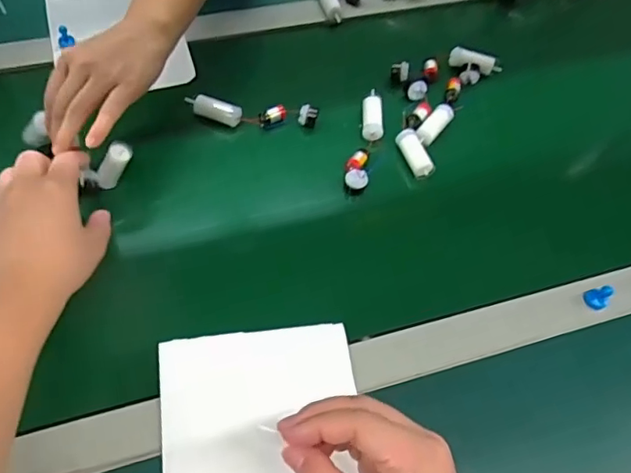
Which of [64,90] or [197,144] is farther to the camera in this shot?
[197,144]

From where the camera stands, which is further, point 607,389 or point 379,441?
point 607,389

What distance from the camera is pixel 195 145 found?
1.939 feet

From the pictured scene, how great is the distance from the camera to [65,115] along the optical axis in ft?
1.453

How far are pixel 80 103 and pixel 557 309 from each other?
456 mm

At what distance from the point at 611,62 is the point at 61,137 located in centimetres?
85.5

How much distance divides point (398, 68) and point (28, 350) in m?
0.484

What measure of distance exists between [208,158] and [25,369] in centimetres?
32.4

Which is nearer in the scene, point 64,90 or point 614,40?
point 64,90

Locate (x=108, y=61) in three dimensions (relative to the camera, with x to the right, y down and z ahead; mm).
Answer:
(-177, -151, 452)

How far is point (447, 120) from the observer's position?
593mm

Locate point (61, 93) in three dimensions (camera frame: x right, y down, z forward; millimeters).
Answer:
(-217, -122, 446)

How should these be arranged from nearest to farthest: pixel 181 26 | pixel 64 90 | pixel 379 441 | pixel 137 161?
pixel 379 441
pixel 64 90
pixel 181 26
pixel 137 161

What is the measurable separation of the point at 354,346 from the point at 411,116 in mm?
277

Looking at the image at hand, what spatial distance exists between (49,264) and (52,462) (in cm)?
14.8

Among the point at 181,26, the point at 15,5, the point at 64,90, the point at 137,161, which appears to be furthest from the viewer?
the point at 15,5

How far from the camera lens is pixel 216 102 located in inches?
22.42

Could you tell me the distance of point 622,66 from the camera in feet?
2.932

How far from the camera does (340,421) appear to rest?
31.0 centimetres

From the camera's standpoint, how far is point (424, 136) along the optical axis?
58.1cm

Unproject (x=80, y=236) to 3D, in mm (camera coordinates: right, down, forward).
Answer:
(-187, 0, 418)

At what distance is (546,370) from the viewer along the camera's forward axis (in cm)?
48.9

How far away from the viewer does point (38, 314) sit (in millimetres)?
356
